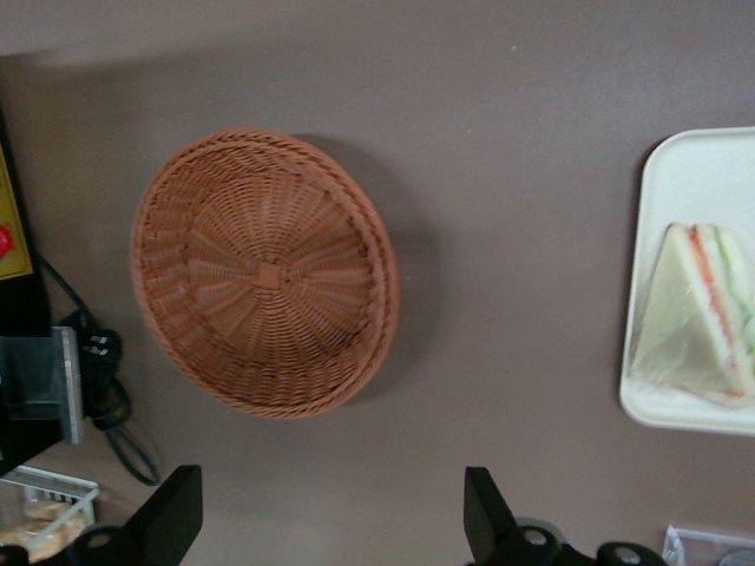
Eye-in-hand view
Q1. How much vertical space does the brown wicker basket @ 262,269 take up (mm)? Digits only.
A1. 59

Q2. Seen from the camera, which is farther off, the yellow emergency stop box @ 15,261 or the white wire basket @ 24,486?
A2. white wire basket

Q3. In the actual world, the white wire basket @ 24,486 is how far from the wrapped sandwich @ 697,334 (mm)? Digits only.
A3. 882

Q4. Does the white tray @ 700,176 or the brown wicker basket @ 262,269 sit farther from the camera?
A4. brown wicker basket

